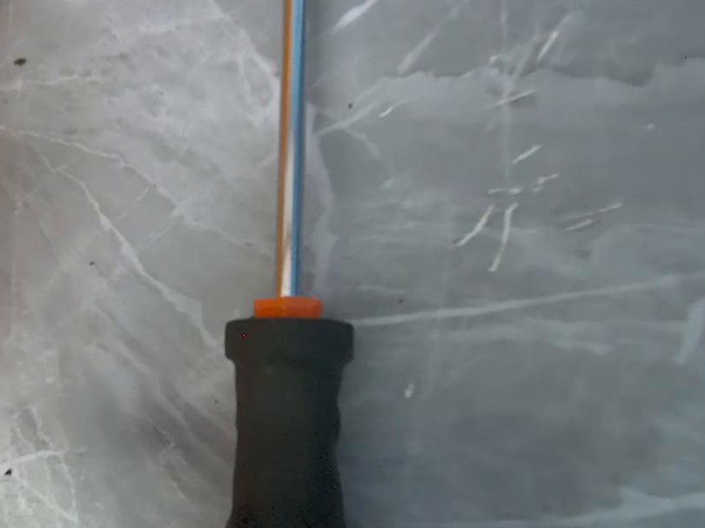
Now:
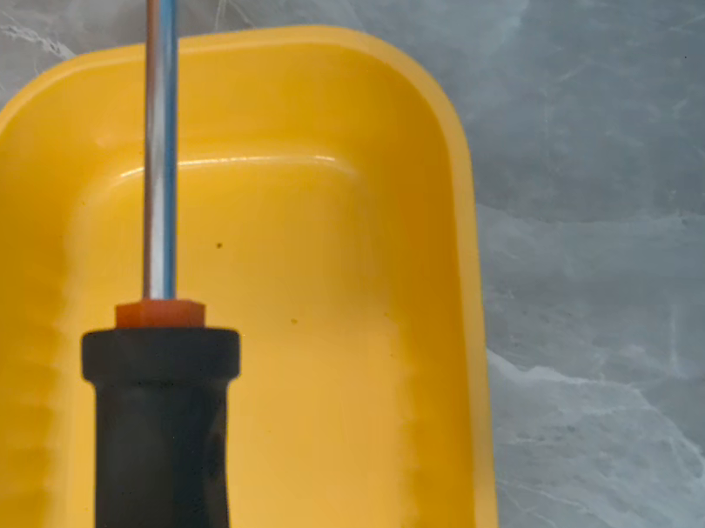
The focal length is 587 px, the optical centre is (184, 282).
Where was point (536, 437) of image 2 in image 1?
[80, 73]
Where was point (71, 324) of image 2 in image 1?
out of view
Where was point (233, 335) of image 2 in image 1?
moved
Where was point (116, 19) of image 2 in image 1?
out of view
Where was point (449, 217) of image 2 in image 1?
out of view
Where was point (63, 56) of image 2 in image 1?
out of view
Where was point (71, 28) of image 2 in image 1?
out of view
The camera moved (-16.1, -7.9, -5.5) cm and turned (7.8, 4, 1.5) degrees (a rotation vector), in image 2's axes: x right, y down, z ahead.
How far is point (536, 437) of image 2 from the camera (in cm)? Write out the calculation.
Match in image 1: (80, 73)
Lens distortion: small, but non-square pixels can throw off triangulation
Estimated depth: about 20.5 cm
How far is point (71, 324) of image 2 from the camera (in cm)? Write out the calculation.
Match in image 1: out of view, so can't triangulate
Estimated depth: about 25.1 cm
